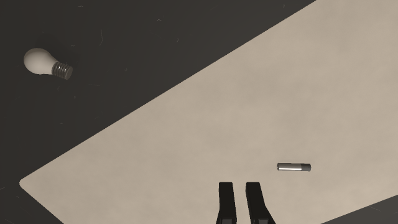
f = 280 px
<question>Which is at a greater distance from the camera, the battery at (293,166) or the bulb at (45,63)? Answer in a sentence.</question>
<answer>Out of the battery at (293,166) and the bulb at (45,63), the one further from the camera is the battery.</answer>
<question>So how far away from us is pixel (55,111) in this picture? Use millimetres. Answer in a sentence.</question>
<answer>The estimated depth of pixel (55,111) from the camera is 364 mm.</answer>
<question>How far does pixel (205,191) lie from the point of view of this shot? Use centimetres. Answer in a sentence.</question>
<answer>Pixel (205,191) sits 41.6 cm from the camera.</answer>
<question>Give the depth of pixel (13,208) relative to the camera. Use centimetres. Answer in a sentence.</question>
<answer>Pixel (13,208) lies at roughly 44.7 cm from the camera.</answer>
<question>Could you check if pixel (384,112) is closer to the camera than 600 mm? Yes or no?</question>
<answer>yes</answer>
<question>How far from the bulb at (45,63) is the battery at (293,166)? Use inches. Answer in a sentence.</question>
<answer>A string stretched from the battery at (293,166) to the bulb at (45,63) would measure 13.2 in.</answer>
